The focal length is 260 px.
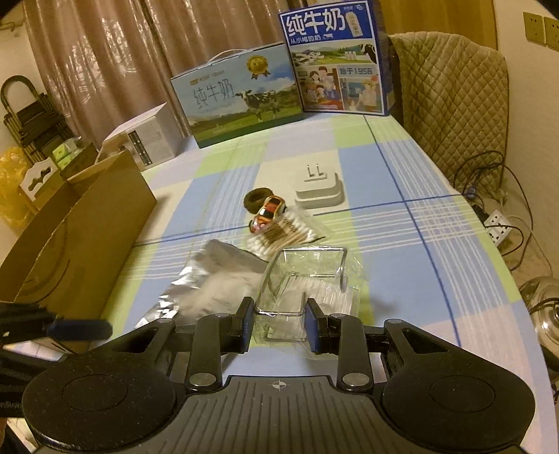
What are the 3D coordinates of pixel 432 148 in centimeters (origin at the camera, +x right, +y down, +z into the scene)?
(44.1, -26.8, 62.1)

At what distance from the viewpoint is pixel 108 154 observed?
0.575 meters

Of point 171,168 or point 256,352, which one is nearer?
point 256,352

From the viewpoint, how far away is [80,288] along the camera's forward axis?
0.277 metres

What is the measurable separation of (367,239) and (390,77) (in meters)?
0.454

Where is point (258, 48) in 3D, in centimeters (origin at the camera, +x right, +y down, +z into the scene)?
(-4.7, -44.7, 48.0)

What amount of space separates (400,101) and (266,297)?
65.6cm

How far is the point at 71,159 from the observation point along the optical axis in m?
1.107

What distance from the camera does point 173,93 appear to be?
1284 millimetres

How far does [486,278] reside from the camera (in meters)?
0.207

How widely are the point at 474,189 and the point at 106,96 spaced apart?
6.761 ft

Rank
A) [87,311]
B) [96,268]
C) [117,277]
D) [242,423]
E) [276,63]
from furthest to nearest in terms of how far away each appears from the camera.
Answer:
1. [276,63]
2. [117,277]
3. [96,268]
4. [87,311]
5. [242,423]

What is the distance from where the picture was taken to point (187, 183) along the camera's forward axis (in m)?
0.506

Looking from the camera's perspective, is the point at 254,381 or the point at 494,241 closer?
the point at 254,381

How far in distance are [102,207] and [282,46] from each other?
48.3cm

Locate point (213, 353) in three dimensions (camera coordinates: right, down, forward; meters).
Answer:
(-0.019, 0.032, 0.069)

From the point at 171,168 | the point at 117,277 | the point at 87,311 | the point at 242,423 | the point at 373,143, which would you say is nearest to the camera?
the point at 242,423

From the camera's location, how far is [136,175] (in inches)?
16.68

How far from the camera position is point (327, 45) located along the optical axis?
1.484ft

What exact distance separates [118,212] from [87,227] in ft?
0.261

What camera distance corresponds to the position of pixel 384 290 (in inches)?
9.44

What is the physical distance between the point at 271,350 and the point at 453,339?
0.168 metres

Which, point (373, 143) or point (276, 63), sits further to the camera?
point (276, 63)
